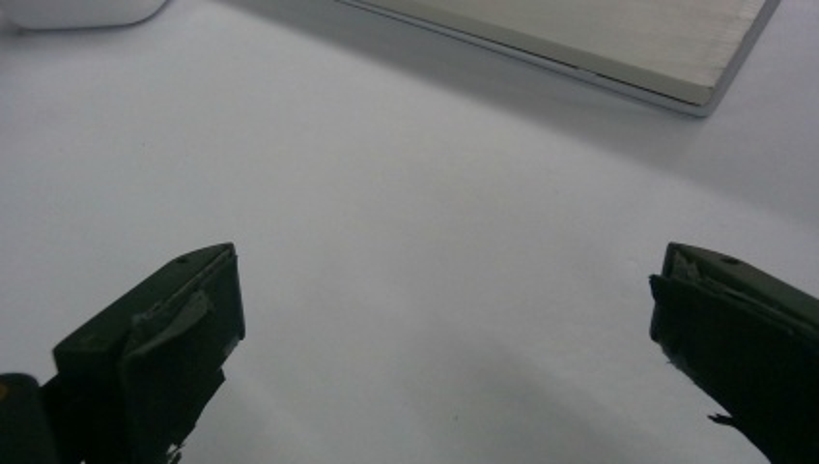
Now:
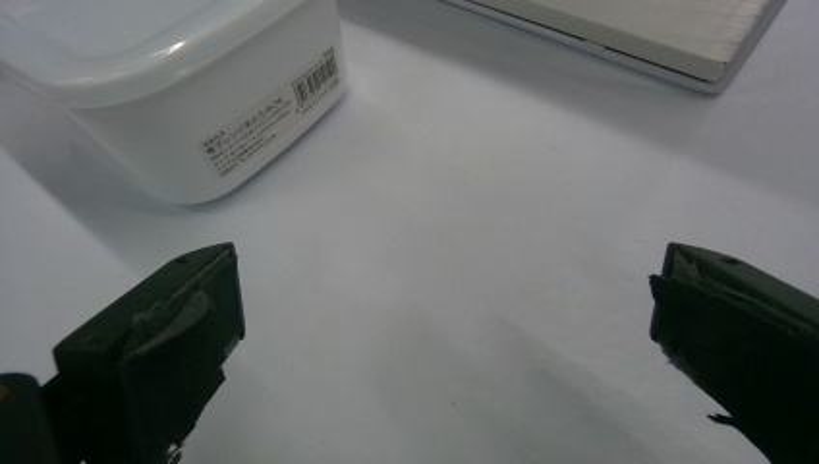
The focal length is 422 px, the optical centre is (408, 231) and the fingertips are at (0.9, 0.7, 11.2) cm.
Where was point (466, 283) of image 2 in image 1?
[470, 297]
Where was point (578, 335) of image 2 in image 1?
[575, 349]
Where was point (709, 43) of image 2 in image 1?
[695, 69]
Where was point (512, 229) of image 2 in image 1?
[512, 246]
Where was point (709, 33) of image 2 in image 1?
[695, 60]
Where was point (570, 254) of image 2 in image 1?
[567, 271]
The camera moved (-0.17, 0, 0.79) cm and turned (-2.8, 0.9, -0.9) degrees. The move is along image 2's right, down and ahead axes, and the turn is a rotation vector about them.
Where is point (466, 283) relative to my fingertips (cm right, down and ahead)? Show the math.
Same point in image 1: (470, 297)
Lens distortion: small
Corrected for the turn = (470, 297) rotated by (2.8, -0.9, 0.9) degrees = (462, 277)
Shift in y = 277 - 283 = -6 px, too small to triangulate
Estimated depth ~ 14.4 cm
Right of the camera = (x - centre x) * depth / focal length = (466 - 408) * 14.4 / 422 = 2.0 cm
Down from the camera = (y - centre y) * depth / focal length = (283 - 231) * 14.4 / 422 = 1.8 cm
From the fingertips = (right, down, depth) - fingertips = (2.0, 1.8, 14.4) - (0.9, 0.7, 11.2) = (1.1, 1.1, 3.2) cm
If I closed now, would that point be between the fingertips? no
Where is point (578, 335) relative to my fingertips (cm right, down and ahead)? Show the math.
Same point in image 1: (575, 349)
Lens distortion: small
Corrected for the turn = (575, 349) rotated by (2.8, -0.9, 0.9) degrees = (564, 329)
Shift in x = 564 - 578 = -14 px
Pixels from centre = 564 - 408 = 156 px
Depth = (focal length * move right - pixels from centre * move ahead) / shift = (422 * (-0.17) - 156 * 0.79) / (-14) = (-71.74 - 123.24) / (-14) = -194.98 / (-14) = 13.9 cm
Right of the camera = (x - centre x) * depth / focal length = (578 - 408) * 13.9 / 422 = 5.6 cm
Down from the camera = (y - centre y) * depth / focal length = (335 - 231) * 13.9 / 422 = 3.4 cm
From the fingertips = (right, down, depth) - fingertips = (5.6, 3.4, 13.9) - (0.9, 0.7, 11.2) = (4.7, 2.7, 2.7) cm
If I closed now, would that point be between the fingertips? no
